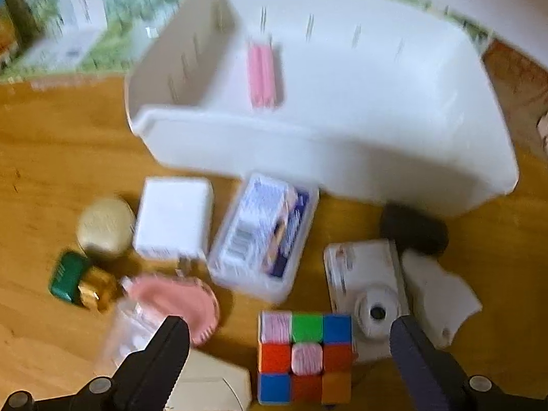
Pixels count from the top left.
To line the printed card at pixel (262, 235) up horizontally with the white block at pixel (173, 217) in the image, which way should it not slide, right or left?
right
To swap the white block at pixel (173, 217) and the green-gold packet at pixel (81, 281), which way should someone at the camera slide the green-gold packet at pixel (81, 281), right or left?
right
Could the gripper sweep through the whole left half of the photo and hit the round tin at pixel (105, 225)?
yes
